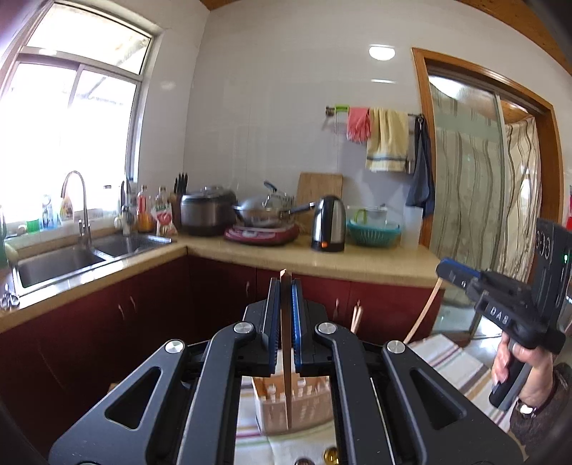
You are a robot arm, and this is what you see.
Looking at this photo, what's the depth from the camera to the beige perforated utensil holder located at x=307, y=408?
approximately 0.278 metres
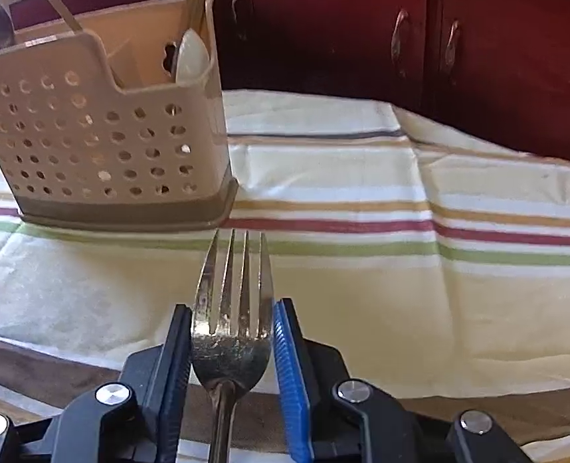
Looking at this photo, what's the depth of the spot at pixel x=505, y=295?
approximately 0.220 metres
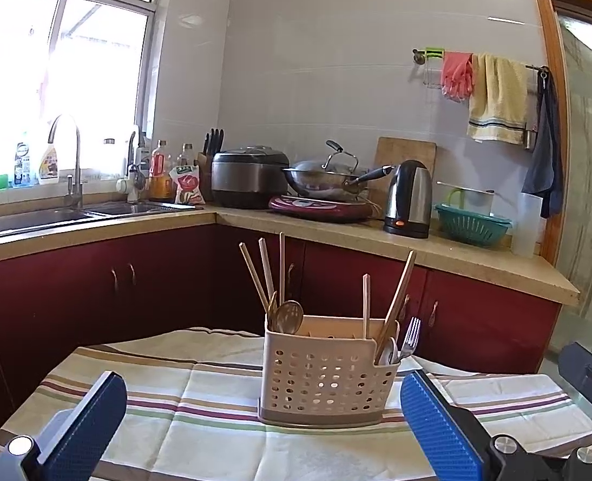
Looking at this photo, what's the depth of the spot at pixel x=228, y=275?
approximately 1.139 metres
